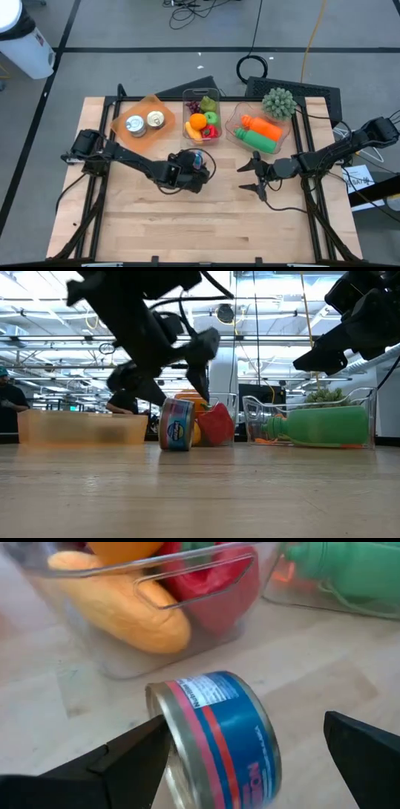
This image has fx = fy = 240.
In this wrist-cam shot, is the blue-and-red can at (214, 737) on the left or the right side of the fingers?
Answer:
Left
